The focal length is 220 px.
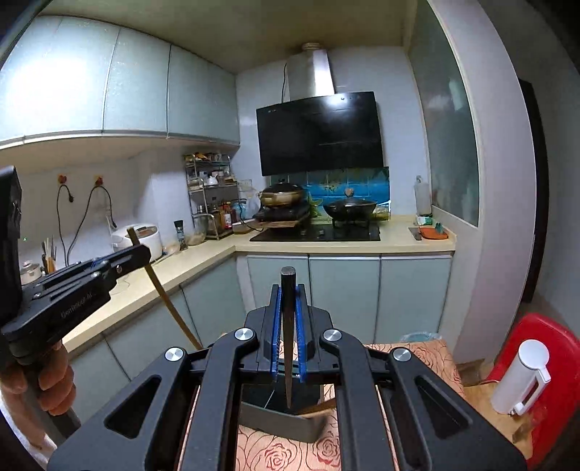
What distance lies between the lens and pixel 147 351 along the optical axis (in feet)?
2.175

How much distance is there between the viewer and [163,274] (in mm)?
887

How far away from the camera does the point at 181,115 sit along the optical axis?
1.072 meters

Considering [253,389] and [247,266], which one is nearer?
[253,389]

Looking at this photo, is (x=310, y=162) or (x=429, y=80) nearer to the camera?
(x=429, y=80)

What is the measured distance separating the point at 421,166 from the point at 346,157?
1.789ft

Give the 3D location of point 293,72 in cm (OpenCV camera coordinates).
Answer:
(3.7, -122.5, 132.5)

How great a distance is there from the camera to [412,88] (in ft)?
3.739

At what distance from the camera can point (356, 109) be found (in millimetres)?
1231

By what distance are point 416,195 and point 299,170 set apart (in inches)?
32.47

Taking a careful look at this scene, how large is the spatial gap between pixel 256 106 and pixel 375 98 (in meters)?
0.926

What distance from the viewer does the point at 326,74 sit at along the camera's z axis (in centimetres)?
125.5

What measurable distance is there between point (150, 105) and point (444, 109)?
151.4 centimetres

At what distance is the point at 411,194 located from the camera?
4.488 feet

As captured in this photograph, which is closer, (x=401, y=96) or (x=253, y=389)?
(x=253, y=389)

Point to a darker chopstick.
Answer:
(288,333)

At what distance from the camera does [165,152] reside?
119.6 centimetres

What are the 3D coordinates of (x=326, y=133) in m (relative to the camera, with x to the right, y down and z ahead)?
(0.252, -0.685, 1.346)
